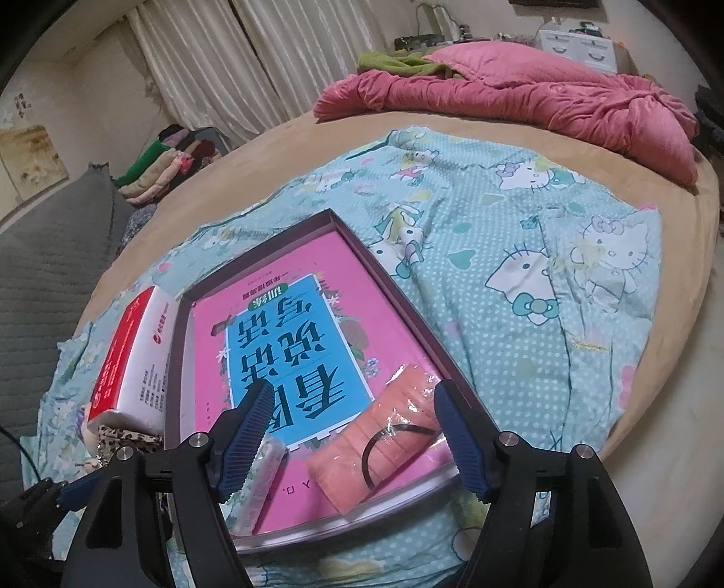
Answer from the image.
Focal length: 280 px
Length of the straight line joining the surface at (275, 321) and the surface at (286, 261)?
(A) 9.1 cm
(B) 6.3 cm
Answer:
A
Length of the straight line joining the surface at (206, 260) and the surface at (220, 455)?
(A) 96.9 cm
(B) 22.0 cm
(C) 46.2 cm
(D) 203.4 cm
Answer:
C
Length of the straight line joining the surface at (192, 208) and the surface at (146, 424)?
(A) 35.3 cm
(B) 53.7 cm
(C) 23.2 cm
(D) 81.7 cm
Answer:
D
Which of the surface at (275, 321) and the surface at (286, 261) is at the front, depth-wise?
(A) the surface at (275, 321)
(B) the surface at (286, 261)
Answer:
A
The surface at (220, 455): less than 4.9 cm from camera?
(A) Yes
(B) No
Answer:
B
